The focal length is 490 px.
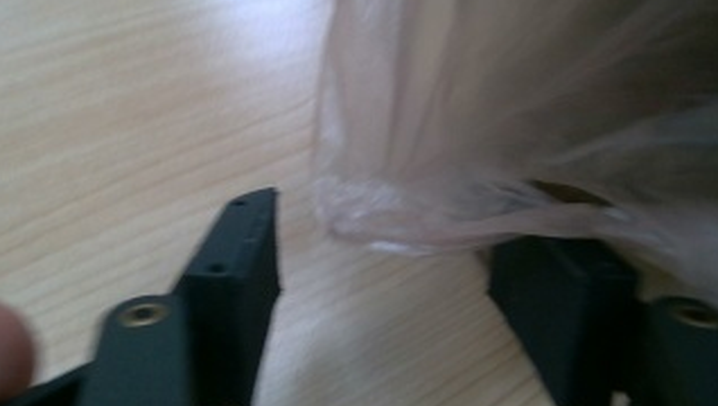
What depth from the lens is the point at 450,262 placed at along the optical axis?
0.146 meters

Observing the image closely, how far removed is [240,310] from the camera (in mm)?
73

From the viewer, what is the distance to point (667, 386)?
59mm

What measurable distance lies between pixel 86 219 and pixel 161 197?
0.025 metres

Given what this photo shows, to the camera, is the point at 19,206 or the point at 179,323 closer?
the point at 179,323

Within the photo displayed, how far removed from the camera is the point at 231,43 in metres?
0.201

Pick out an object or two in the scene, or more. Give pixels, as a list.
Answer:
- clear plastic bag [543, 98]

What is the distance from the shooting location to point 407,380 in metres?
0.130

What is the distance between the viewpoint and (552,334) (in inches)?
3.16

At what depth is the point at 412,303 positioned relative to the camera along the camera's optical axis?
141mm

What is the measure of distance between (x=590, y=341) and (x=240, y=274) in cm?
5.3

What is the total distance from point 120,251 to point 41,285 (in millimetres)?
25

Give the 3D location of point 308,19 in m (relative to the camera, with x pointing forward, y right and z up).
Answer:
(0.208, -0.022, 0.079)

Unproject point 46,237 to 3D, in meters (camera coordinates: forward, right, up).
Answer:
(0.156, -0.102, -0.011)

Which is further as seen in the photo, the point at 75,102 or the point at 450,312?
the point at 75,102

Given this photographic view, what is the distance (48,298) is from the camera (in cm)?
14.5

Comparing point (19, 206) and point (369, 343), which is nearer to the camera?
point (369, 343)

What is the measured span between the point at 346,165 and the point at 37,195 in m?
0.108
